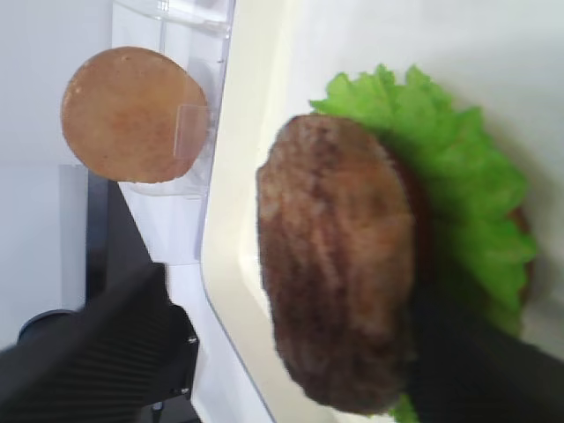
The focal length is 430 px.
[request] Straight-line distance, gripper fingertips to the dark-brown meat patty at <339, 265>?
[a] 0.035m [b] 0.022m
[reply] b
